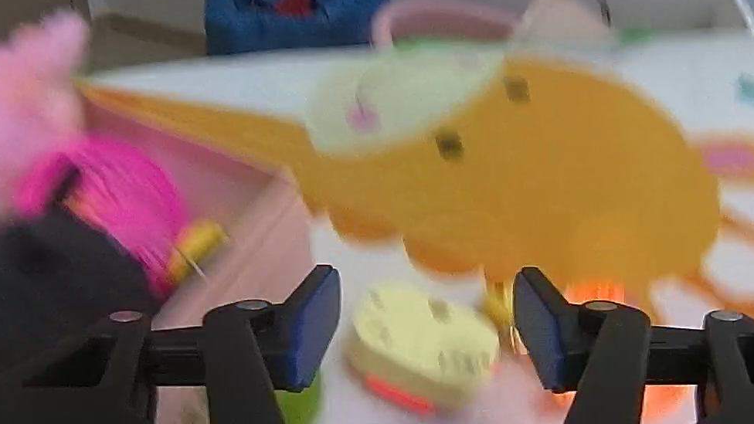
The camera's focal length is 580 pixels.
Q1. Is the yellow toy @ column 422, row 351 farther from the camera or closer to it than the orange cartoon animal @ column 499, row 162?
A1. Closer

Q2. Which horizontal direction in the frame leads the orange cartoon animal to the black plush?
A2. Left

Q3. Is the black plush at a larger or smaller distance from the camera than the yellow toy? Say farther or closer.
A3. Closer

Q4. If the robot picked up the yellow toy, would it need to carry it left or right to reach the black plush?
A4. Left

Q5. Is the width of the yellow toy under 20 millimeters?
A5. No

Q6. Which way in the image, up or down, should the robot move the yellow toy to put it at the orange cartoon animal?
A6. Up

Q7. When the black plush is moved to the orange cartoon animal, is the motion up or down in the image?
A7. Up

